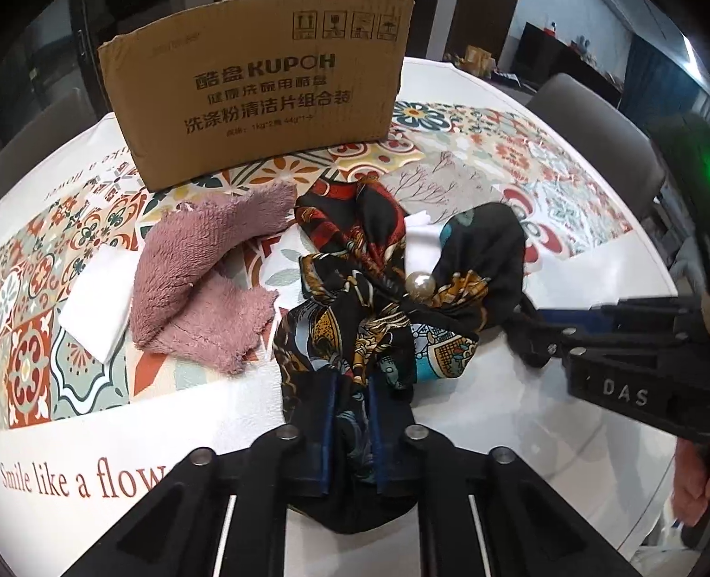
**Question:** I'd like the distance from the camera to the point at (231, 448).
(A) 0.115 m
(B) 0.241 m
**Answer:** (A) 0.115 m

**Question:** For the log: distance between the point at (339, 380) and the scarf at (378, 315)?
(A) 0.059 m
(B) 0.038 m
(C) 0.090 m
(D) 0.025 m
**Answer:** (B) 0.038 m

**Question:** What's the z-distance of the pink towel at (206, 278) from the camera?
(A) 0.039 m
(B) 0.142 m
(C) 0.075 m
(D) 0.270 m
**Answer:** (B) 0.142 m

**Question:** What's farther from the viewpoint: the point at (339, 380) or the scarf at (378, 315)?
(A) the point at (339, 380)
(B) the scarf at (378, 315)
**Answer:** (B) the scarf at (378, 315)

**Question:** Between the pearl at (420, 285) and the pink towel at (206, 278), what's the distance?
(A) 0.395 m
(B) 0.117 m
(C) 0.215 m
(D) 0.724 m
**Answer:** (B) 0.117 m

